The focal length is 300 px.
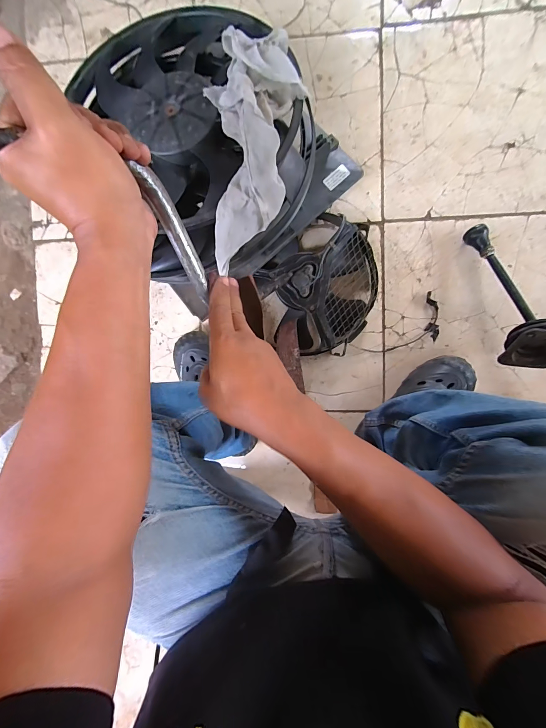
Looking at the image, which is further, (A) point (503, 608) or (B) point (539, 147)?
(B) point (539, 147)

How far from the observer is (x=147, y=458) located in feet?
0.735

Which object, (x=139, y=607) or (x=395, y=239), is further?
(x=395, y=239)

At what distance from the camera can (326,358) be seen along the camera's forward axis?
0.658 metres

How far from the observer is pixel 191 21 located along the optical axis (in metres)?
0.474

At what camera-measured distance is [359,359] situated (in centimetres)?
65.0

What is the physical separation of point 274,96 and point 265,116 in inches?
1.81

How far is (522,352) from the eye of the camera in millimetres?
547

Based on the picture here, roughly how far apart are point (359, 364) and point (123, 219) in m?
0.542

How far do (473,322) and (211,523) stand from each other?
2.065 feet

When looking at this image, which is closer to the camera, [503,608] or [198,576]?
[503,608]

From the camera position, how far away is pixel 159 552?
27.0 centimetres

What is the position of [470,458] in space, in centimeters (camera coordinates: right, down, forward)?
(19.4, 9.3, 29.8)

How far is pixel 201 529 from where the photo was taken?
11.43 inches

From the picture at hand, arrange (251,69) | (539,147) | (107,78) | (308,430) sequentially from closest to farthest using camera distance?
(308,430) < (251,69) < (107,78) < (539,147)

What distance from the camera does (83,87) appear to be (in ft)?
1.612

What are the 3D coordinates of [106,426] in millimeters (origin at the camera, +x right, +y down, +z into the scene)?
(-109, 41, 198)

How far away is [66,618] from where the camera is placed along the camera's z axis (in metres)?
0.161

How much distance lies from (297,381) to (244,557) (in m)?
0.380

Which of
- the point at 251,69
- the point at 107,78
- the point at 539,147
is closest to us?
the point at 251,69

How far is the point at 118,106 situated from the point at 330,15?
1.572 ft

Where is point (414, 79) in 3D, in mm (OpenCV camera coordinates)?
(282, -567, 604)

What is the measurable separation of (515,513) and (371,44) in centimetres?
84.1
